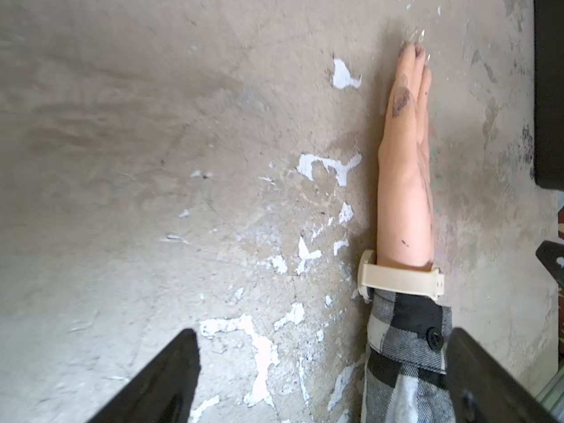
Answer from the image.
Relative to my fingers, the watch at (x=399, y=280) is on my right.
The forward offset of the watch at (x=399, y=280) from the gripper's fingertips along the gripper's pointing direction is 90 millimetres.
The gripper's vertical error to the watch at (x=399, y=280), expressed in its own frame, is 63 millimetres down.
